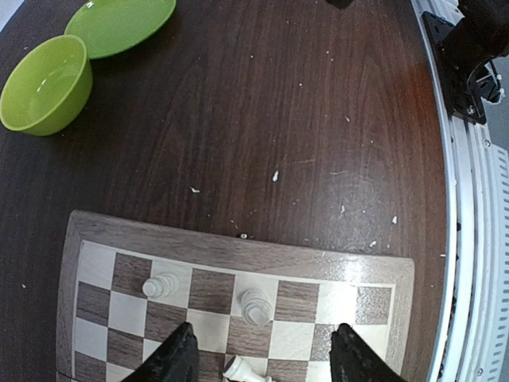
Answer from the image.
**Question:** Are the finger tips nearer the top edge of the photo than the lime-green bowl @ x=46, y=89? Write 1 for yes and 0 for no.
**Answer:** 0.

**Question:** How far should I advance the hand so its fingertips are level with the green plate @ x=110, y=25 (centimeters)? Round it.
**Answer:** 26 centimeters along the approach axis.

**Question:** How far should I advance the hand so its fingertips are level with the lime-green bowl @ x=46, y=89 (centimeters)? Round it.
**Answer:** 18 centimeters along the approach axis.

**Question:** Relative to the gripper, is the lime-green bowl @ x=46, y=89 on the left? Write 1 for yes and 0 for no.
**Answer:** 1

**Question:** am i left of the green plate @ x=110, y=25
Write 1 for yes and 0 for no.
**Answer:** 0

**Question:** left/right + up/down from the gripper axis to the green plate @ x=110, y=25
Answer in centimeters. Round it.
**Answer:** The gripper should go 20 centimeters left and 18 centimeters up.

